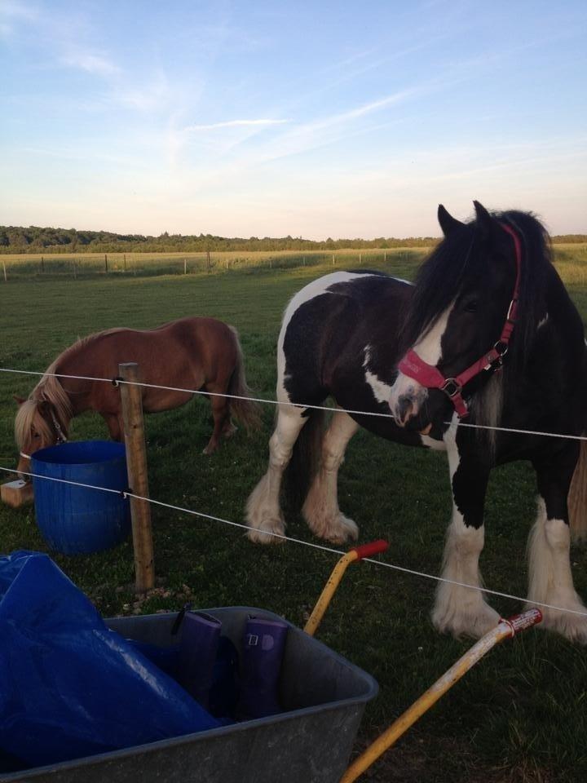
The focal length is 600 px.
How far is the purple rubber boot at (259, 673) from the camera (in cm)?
219.5
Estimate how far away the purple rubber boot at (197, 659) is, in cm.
204.5
